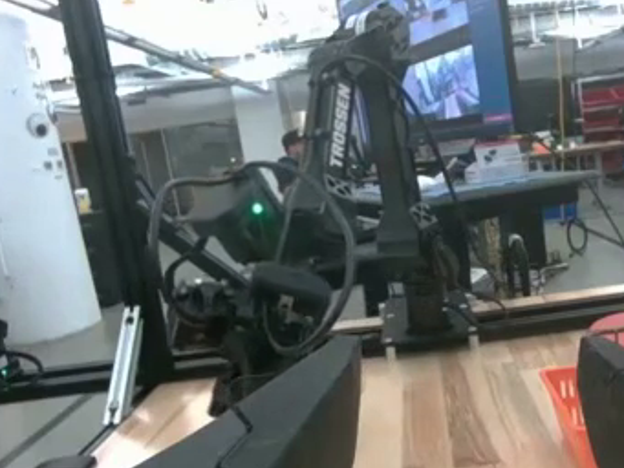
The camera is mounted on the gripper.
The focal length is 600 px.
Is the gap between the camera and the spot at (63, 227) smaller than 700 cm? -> yes
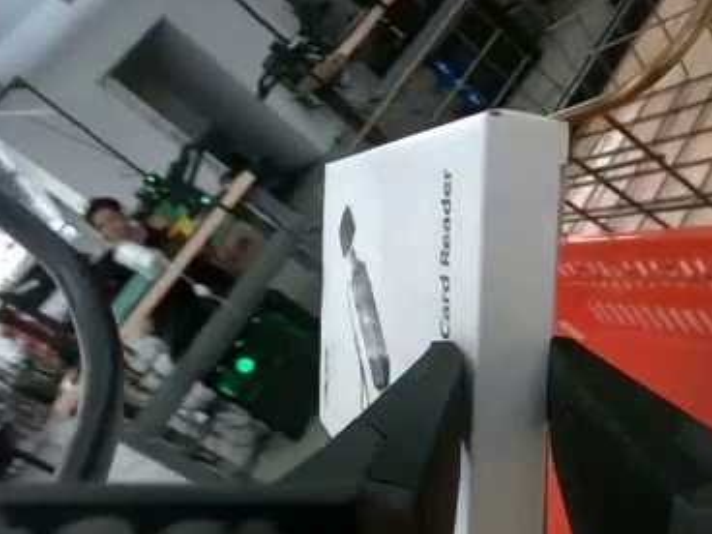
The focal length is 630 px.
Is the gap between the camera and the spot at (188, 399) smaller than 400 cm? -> yes
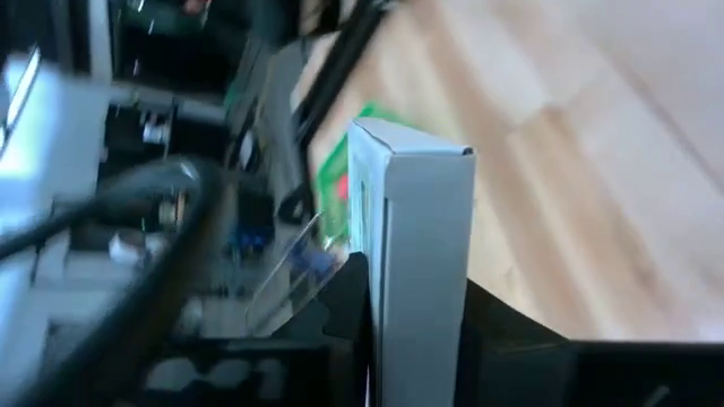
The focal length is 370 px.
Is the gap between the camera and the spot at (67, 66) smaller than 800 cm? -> yes
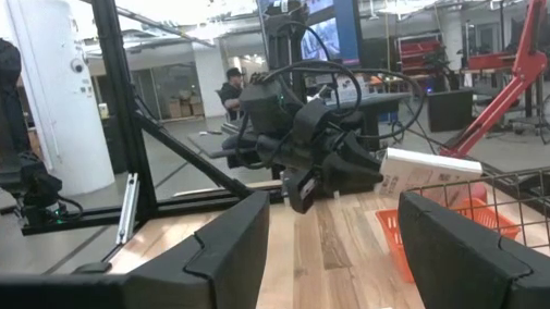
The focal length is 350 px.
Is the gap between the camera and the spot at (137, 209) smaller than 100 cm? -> yes
